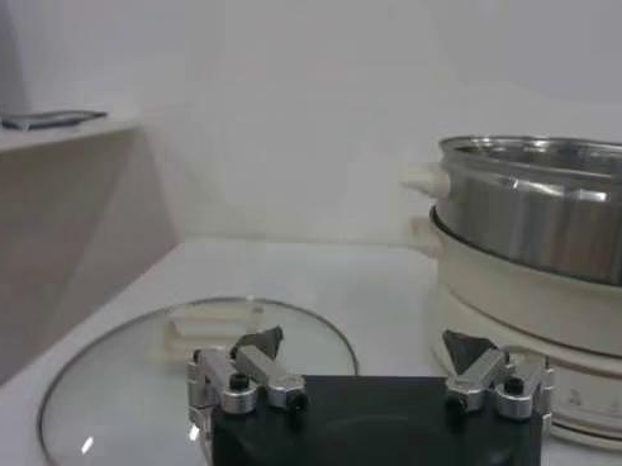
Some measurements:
(1) how far away is the lid at (132, 386) from the camera in this shot
Round it. Spell it out.
Solution: Forty-one centimetres.
(2) How much distance separates the camera from pixel (218, 120)? Round it. Spell it out.
Solution: Seventy centimetres.
(3) Range to pixel (167, 195)? Round it. Spell it out.
Solution: Seventy-six centimetres.
(4) Does the camera see pixel (559, 371) from a shorter distance than pixel (98, 403)?
Solution: Yes.
(5) Pixel (475, 226) is how far from the camera? Round it. Spell it out.
Solution: Thirty-three centimetres.
(6) how far between pixel (475, 226) and the lid at (132, 386)
Round it. Spell it out.
Solution: Thirty-five centimetres.
(7) Determine whether pixel (33, 270) or pixel (451, 208) is closer to the camera.
Solution: Pixel (451, 208).
